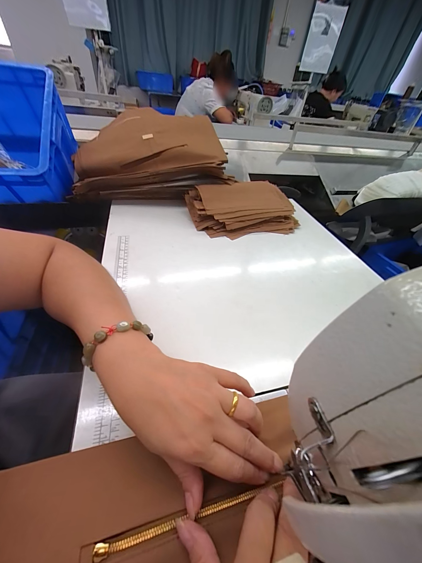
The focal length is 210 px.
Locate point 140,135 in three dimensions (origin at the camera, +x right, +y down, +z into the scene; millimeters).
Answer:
(-181, -377, 550)

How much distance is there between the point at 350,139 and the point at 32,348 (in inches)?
62.23

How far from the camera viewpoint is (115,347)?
206 millimetres

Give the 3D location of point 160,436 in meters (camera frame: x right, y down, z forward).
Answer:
(-0.040, 0.123, 0.169)

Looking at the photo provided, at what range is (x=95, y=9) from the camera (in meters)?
1.08

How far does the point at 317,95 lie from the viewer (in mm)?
1874

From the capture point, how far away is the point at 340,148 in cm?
102.5

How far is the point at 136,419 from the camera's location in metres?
0.17

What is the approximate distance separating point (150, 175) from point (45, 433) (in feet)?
1.64

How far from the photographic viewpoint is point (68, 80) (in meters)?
1.18

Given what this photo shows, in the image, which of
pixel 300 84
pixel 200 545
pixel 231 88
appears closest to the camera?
pixel 200 545

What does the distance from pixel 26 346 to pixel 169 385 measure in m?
0.71

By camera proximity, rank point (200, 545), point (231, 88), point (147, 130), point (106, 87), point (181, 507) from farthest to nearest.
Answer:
point (231, 88) → point (106, 87) → point (147, 130) → point (181, 507) → point (200, 545)

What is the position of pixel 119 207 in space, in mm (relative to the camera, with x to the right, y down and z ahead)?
(-222, -179, 516)

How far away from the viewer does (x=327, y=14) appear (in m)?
1.25

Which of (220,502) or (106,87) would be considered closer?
(220,502)

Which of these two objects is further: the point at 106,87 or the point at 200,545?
the point at 106,87

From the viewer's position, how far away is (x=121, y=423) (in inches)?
8.55

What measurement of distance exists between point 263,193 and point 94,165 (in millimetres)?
431

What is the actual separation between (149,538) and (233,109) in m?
2.37

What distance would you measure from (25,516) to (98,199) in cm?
54.5

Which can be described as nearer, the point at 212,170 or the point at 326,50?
the point at 212,170

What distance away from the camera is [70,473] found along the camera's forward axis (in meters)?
0.18
